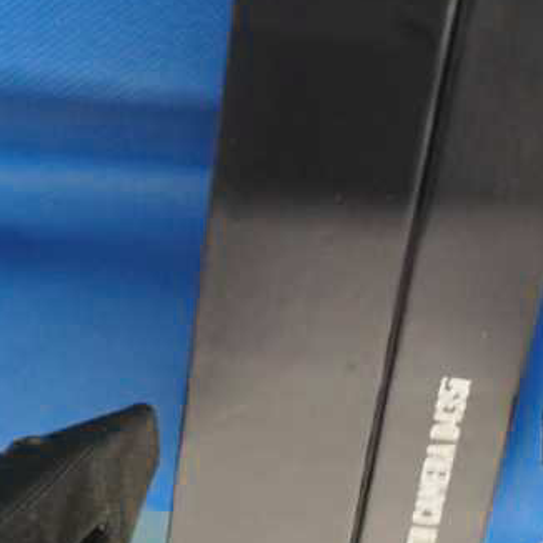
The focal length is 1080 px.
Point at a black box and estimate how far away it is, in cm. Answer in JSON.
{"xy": [402, 124], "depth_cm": 15.8}
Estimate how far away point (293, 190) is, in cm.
16.3
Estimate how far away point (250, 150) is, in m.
0.161
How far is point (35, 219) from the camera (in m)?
0.247
